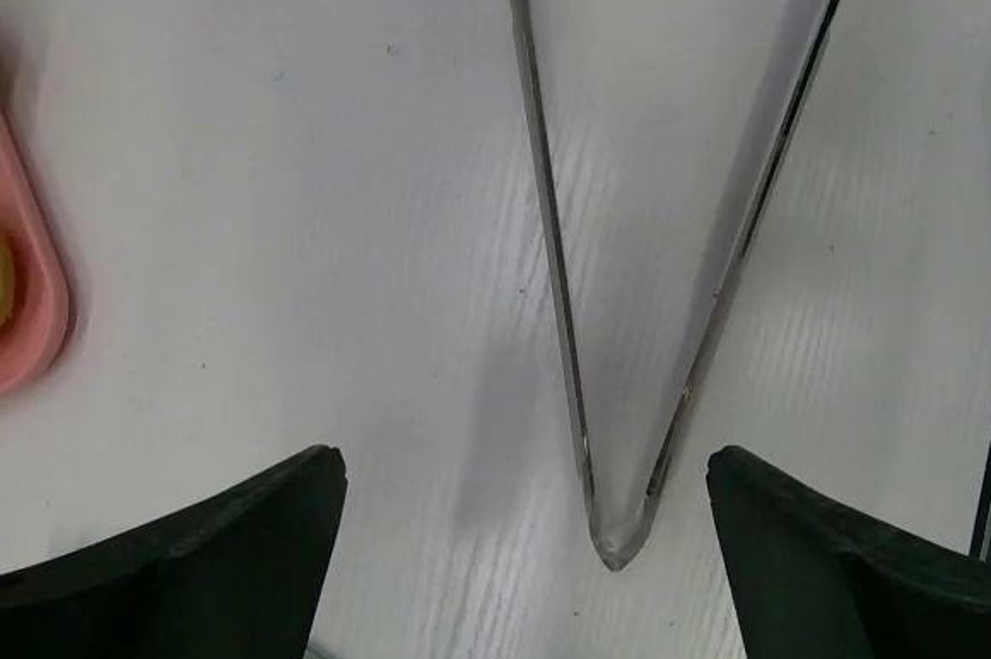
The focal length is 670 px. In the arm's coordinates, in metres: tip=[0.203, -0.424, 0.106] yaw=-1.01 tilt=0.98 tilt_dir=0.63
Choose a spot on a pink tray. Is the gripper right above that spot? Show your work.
Pink tray: at (31, 337)
Going straight down, the gripper lands at: (562, 446)
Gap right in the image ~ -0.203 m
Gap up in the image ~ 0.042 m
Image right, in the arm's axes = (cos(yaw), sin(yaw)) = (cos(-1.01), sin(-1.01)) = (0.532, -0.847)
Image up, in the arm's axes = (-sin(yaw), cos(yaw)) = (0.847, 0.532)
Move = gap right * image right + gap up * image up = -0.203 * (0.532, -0.847) + 0.042 * (0.847, 0.532) = (-0.072, 0.194) m
Goal = tip + move = (0.203, -0.424) + (-0.072, 0.194) = (0.131, -0.230) m
Distance to move = sqrt((-0.072)**2 + 0.194**2) = 0.207 m
Lined up (within 0.02 m)? 0.207 >= 0.02, so no
